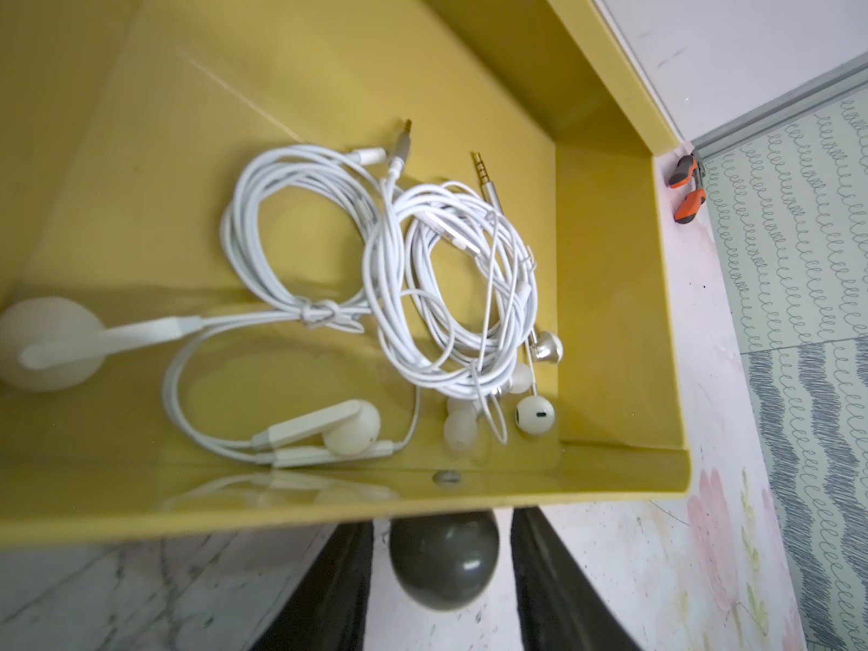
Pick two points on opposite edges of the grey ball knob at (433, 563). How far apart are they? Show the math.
True span ≈ 2.4 cm
Edges: (393, 567), (496, 557)
Span in the image = sqrt((496 - 393)^2 + (567 - 557)^2) = 103 px
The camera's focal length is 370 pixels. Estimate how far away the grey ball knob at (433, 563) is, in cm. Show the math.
Distance = focal length * true span / span in the image = 370 * 2.4 / 103 = 8.6 cm
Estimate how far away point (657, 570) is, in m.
0.226
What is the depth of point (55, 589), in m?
0.069
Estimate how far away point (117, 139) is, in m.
0.085
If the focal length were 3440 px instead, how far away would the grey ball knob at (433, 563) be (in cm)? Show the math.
Distance = focal length * true span / span in the image = 3440 * 2.4 / 103 = 80.2 cm
